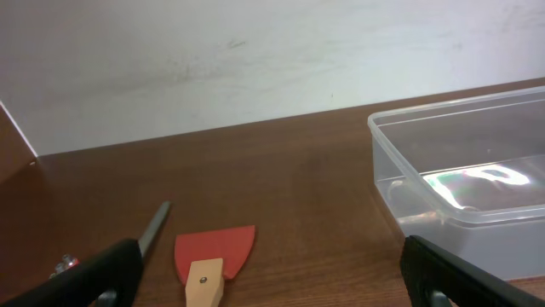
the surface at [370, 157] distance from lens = 0.436 m
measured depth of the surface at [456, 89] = 0.611 m
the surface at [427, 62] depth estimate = 0.578 m
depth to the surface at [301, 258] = 0.291 m
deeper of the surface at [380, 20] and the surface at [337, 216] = the surface at [380, 20]
